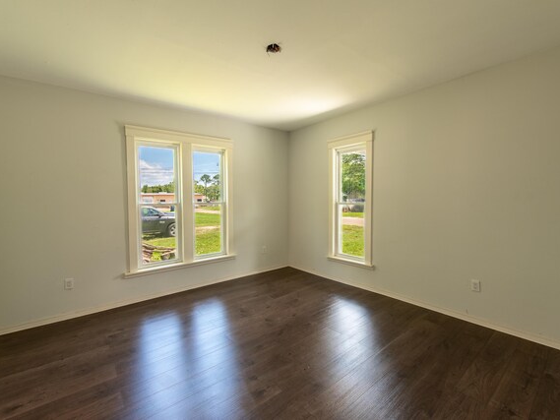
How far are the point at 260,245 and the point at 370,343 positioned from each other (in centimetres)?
262

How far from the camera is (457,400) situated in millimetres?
1674

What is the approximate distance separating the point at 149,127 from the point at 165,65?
1184 mm

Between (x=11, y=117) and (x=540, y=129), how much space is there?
16.5 ft

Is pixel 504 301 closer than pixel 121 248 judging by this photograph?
Yes

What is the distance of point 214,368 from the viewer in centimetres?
201

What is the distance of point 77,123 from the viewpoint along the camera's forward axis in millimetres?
2885

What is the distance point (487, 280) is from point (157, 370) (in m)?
3.19

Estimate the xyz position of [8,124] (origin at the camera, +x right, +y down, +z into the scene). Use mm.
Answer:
(-2721, -857, 2548)

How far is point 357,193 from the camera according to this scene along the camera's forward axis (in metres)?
3.86

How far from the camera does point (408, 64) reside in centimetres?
244

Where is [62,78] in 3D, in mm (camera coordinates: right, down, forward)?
(-2218, -1343, 2595)

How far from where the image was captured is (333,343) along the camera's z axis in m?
2.36

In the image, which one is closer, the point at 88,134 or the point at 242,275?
the point at 88,134

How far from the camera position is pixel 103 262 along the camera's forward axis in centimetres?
308

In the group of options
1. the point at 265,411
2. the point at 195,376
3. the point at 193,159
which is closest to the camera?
the point at 265,411

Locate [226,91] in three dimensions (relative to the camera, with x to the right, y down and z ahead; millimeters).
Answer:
(-630, -1394, 3012)

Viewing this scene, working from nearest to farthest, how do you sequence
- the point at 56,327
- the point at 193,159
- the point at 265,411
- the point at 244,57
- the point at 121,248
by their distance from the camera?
the point at 265,411
the point at 244,57
the point at 56,327
the point at 121,248
the point at 193,159

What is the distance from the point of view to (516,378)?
1.87m

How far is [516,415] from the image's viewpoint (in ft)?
5.12

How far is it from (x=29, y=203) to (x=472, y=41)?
4.43m

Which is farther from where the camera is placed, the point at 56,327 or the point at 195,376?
the point at 56,327

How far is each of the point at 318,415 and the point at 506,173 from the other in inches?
106
